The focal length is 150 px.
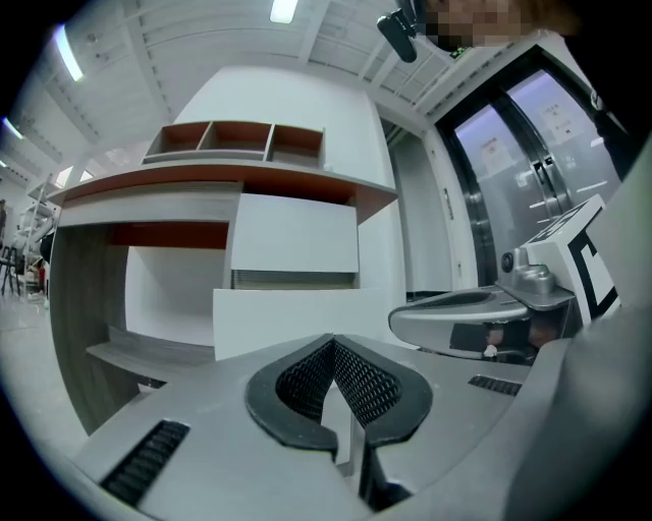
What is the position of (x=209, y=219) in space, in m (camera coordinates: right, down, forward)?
(-0.186, -0.063, 0.200)

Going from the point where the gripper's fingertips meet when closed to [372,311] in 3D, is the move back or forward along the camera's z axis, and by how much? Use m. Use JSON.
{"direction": "forward", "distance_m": 0.077}

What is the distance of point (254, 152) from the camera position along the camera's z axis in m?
0.506

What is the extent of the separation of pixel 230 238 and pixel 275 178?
0.119m

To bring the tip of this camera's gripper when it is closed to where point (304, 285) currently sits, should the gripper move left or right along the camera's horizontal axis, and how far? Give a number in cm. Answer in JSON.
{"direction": "left", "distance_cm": 4.8}

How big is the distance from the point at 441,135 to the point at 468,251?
5.012ft

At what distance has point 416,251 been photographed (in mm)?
1809

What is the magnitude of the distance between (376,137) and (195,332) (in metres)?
1.462

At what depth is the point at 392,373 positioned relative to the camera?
0.053 metres

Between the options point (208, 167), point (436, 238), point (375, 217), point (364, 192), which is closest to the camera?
point (208, 167)

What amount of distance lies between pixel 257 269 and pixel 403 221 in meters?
2.160

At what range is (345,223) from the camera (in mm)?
258

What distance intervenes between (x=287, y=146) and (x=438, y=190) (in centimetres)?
154.8

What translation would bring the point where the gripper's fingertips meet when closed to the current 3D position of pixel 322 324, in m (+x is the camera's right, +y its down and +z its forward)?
(-0.016, 0.019, 0.056)

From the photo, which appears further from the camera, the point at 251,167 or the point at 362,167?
the point at 362,167

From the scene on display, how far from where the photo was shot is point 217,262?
448 mm

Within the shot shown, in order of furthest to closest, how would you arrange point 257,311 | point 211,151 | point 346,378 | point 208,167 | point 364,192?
point 211,151 > point 364,192 > point 208,167 > point 257,311 > point 346,378

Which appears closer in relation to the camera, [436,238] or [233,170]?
[233,170]

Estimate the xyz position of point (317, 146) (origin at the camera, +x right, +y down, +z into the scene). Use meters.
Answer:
(-0.062, -0.597, 0.695)

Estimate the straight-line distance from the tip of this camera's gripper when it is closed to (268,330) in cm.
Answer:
8.3

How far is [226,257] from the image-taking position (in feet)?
0.652

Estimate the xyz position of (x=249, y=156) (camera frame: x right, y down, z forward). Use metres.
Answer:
(-0.324, -0.421, 0.512)

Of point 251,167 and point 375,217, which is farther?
point 375,217

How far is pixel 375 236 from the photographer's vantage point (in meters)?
0.781

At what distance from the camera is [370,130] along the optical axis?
2.979ft

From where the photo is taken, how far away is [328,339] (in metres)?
0.100

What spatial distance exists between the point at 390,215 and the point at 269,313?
2.814 ft
